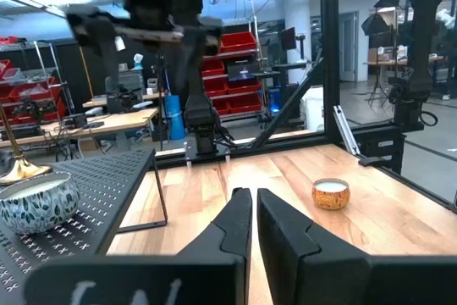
Prompt: Where would you grab the brass candlestick, its right or left side, to pull it out toward the nearest side edge of the image?
Response: left

Prompt: If I draw an arrow from the brass candlestick to the gripper, does it point right or left?
Response: right

